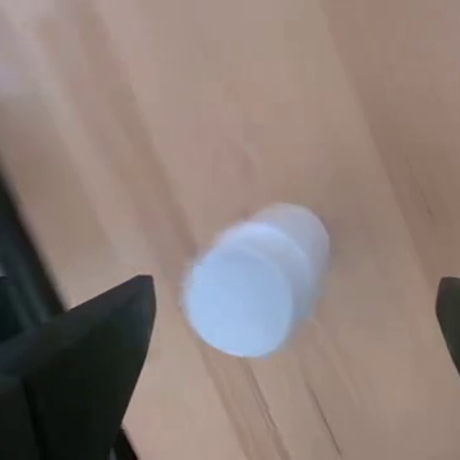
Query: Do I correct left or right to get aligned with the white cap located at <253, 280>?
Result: left
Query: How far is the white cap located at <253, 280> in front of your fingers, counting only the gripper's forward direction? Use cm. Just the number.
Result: 1.5
